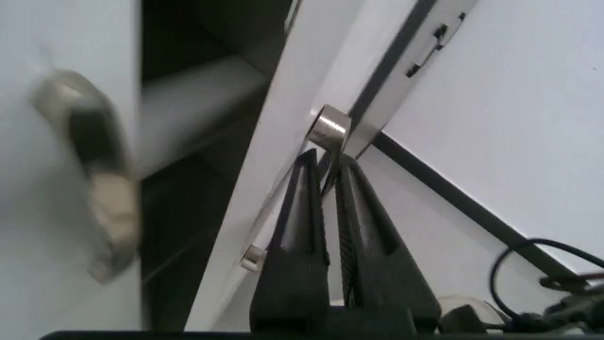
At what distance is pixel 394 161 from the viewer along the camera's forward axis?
3.939ft

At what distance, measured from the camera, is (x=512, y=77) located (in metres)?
0.94

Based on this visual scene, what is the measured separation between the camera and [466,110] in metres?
1.06

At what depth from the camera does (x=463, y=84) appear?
0.96 metres

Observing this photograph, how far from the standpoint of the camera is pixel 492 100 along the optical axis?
1010 millimetres
